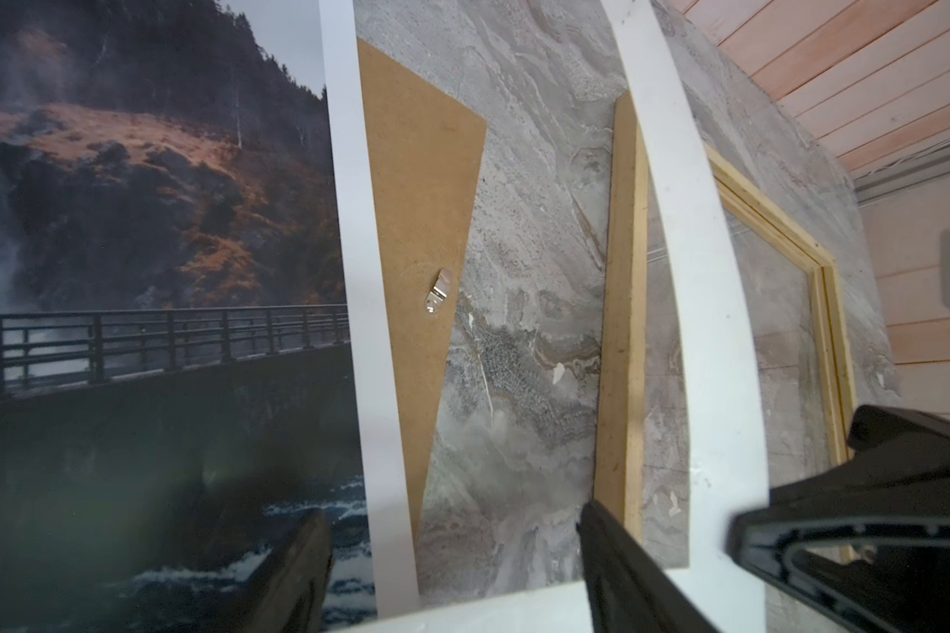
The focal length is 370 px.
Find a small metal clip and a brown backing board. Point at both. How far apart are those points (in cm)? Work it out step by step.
Small metal clip: at (440, 290), depth ≈ 18.1 cm
Brown backing board: at (425, 134), depth ≈ 19.6 cm
Difference across the image ≈ 7.8 cm
Depth difference = 19.6 - 18.1 = 1.5 cm
Total distance = sqrt(difference across the image^2 + depth difference^2) = sqrt(7.8^2 + 1.5^2) = 7.9 cm
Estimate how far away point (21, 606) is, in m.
0.100
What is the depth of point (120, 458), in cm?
11.5
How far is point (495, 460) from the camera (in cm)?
18.2
